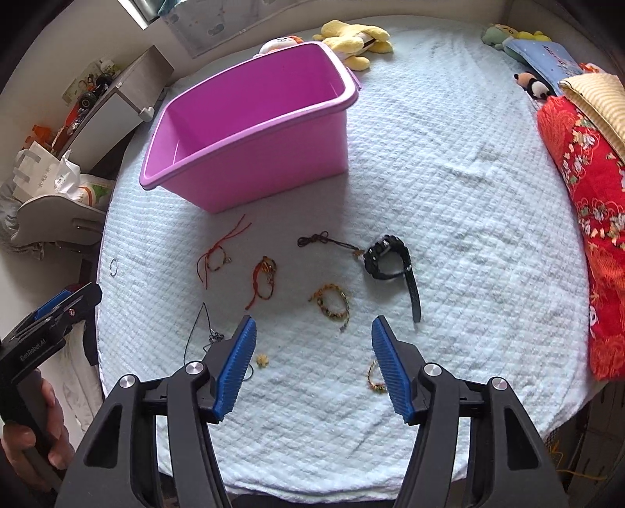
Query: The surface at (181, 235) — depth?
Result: about 47.9 cm
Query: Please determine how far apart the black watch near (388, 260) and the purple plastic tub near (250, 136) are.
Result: about 27.0 cm
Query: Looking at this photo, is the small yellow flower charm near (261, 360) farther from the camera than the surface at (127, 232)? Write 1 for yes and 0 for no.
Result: 0
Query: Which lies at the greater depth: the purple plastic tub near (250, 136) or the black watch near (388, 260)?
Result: the black watch
